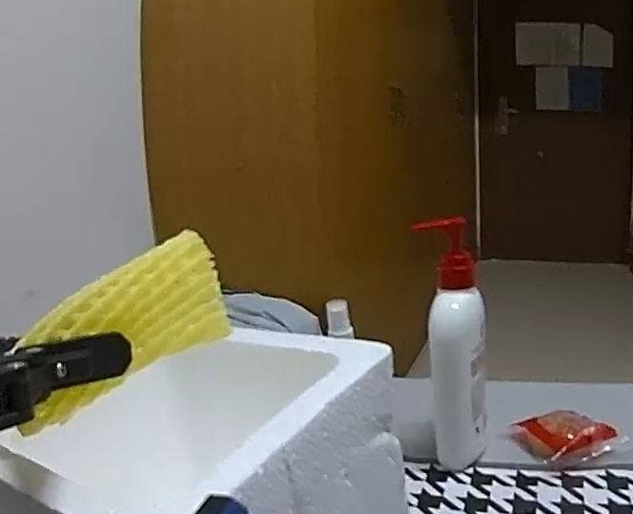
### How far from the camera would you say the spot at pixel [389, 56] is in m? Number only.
2.04

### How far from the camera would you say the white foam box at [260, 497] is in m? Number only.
0.20

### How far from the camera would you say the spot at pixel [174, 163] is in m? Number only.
1.72

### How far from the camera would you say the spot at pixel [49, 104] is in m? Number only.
1.38

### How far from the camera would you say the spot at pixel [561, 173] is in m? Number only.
3.62

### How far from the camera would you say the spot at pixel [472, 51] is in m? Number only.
3.55

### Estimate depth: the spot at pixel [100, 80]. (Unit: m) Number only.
1.54

